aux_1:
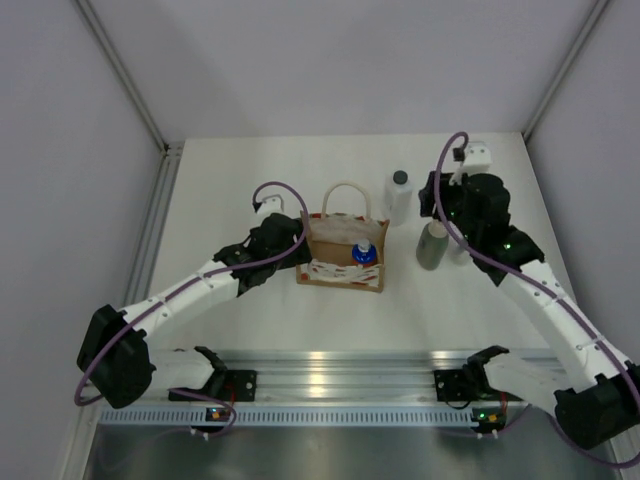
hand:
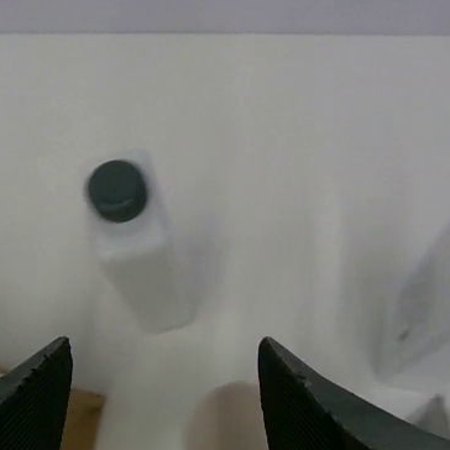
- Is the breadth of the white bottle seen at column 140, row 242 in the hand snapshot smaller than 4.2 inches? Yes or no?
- yes
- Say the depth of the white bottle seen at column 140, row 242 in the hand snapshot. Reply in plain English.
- The depth of the white bottle seen at column 140, row 242 in the hand snapshot is 11.0 inches.
